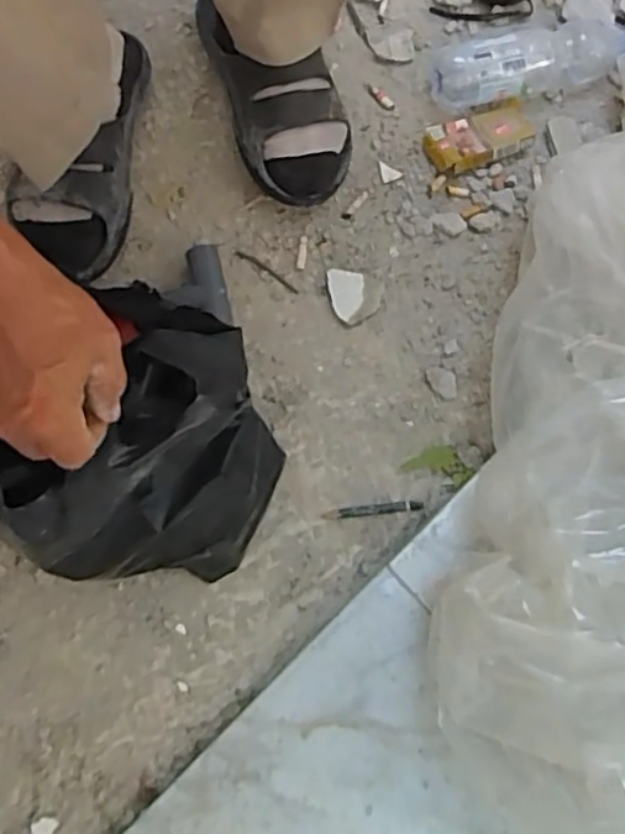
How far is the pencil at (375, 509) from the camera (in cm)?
66.3
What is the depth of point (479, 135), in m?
0.788
